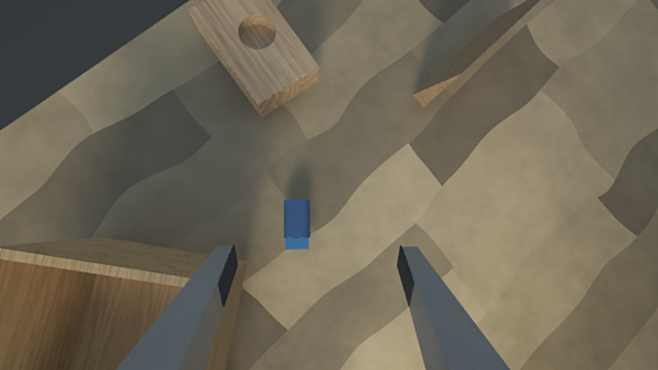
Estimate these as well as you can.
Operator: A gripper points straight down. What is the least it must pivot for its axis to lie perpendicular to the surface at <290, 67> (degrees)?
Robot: about 0 degrees
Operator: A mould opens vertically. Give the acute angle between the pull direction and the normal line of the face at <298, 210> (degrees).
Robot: about 2 degrees
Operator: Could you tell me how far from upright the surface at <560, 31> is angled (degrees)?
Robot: about 90 degrees
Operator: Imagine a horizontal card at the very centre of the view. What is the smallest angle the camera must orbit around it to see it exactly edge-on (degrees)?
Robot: about 81 degrees
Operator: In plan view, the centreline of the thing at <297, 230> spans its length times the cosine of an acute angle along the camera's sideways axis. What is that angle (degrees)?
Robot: about 89 degrees
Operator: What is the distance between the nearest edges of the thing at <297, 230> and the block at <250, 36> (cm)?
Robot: about 8 cm
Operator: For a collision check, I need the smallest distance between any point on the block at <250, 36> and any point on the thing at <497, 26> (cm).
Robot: about 10 cm
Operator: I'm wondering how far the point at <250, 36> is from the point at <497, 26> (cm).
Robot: about 23 cm
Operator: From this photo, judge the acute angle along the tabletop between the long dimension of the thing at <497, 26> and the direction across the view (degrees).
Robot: about 43 degrees
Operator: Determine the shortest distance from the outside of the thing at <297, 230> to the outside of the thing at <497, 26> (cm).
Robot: about 15 cm
